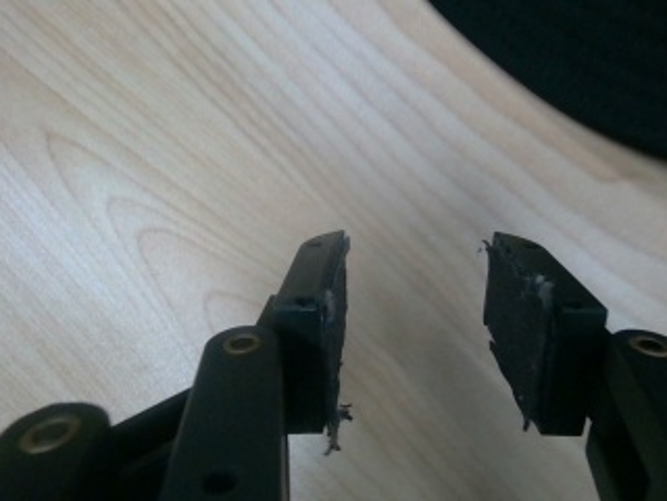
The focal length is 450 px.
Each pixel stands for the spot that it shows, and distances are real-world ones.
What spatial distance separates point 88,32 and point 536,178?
0.163 meters

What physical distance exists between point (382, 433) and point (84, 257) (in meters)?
0.107

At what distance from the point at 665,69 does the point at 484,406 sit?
12.3 centimetres

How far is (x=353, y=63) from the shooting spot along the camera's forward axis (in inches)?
6.24

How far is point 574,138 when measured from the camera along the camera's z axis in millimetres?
151

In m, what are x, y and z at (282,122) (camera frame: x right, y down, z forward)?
(-0.017, -0.043, 0.155)

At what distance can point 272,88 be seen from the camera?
158 mm

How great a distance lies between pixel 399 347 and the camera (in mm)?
140

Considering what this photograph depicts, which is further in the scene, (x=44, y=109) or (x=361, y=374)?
(x=44, y=109)

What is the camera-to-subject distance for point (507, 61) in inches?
6.03

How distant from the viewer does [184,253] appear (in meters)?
0.147

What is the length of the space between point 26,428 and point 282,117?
12.0 centimetres

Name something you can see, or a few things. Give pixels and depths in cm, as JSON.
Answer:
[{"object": "black hat", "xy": [651, 72], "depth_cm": 13.8}]

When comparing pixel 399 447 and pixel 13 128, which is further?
pixel 13 128

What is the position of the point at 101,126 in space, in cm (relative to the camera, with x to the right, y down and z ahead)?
(-7.7, -4.1, 15.7)

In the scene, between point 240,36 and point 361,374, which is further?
point 240,36

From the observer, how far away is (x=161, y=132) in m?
0.156

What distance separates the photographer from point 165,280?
0.479 ft
